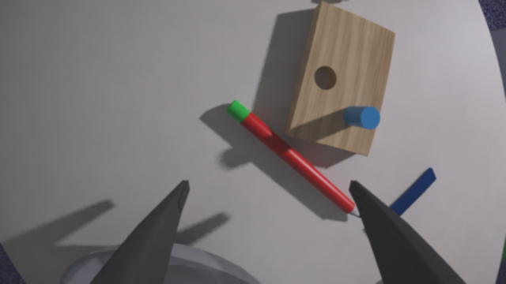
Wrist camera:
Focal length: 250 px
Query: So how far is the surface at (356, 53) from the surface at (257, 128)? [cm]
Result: 8.5
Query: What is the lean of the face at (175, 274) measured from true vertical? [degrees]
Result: 90
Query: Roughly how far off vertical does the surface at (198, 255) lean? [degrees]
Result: 18
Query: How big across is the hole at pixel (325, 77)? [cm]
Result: 1.6
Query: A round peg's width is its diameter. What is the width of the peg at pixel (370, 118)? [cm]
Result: 1.4
